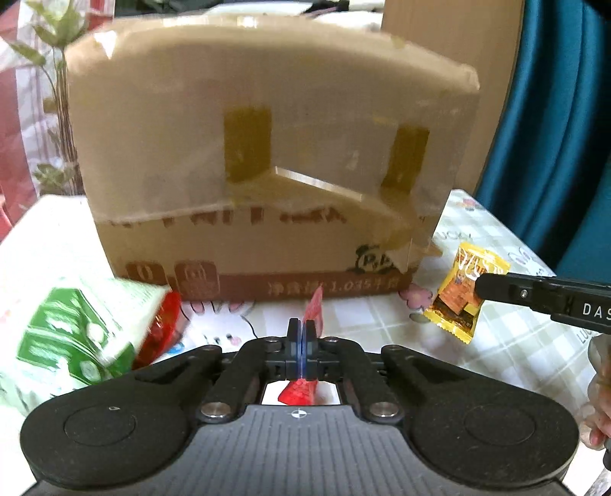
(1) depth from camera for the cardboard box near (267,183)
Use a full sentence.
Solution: The cardboard box near (267,183) appears at a camera distance of 7.3 in.
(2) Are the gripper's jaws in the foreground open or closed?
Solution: Nearly closed.
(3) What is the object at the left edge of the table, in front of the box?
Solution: It is a green and white plastic packet.
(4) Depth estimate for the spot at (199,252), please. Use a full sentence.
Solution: Along the camera's viewing axis, the spot at (199,252) is 8.5 in out.
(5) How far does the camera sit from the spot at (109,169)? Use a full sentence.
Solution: The spot at (109,169) sits 6.0 in from the camera.
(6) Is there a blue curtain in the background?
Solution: Yes, on the right.
